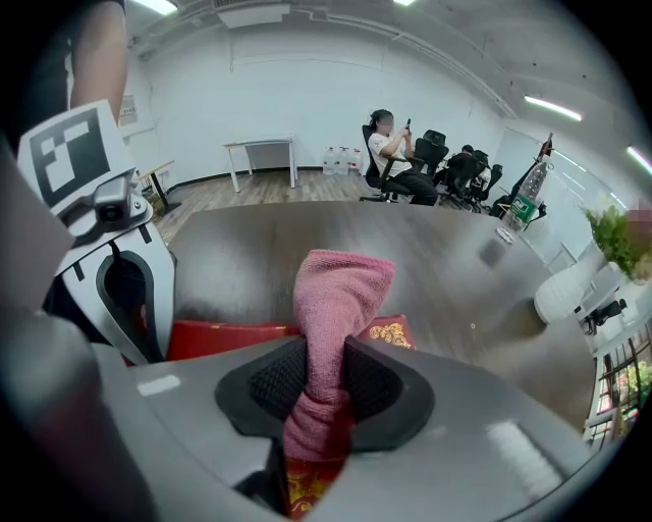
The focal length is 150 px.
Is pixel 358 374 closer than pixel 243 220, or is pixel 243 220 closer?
pixel 358 374

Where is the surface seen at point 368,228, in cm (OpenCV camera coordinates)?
(8.4, -6.7, 29.9)

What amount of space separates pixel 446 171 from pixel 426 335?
320.7 centimetres

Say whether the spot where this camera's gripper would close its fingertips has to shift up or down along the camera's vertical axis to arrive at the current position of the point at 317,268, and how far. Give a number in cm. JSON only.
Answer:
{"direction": "up", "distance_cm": 4.8}

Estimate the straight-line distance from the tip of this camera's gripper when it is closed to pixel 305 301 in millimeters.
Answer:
26

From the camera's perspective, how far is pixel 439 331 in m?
0.162

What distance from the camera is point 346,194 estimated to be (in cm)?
210.8

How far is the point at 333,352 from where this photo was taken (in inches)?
3.74

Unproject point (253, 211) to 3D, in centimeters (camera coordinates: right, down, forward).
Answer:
(-16.8, -11.6, 32.2)

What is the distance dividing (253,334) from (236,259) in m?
0.153

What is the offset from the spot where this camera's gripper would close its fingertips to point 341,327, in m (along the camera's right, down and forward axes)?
(0.018, -0.008, -0.005)

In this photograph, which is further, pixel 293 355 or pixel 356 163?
pixel 356 163

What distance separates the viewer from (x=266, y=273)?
0.210 metres

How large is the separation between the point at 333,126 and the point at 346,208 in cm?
289.6

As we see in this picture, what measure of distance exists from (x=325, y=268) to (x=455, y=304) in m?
0.218

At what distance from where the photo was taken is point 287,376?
0.074 m

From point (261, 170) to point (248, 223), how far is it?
9.914 feet

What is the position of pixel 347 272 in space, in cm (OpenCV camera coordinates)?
(1.7, 0.8, 11.9)

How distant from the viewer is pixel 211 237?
0.259 m

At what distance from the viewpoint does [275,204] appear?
347 millimetres

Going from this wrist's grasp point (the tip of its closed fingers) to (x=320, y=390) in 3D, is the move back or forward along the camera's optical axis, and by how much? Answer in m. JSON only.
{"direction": "back", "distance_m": 0.020}

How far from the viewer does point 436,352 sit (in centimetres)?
14.5

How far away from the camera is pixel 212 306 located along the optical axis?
168 mm

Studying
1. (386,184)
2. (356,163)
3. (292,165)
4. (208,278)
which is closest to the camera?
(208,278)

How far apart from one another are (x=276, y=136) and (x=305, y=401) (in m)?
3.237

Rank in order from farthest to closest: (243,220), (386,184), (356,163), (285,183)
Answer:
(356,163) → (285,183) → (386,184) → (243,220)
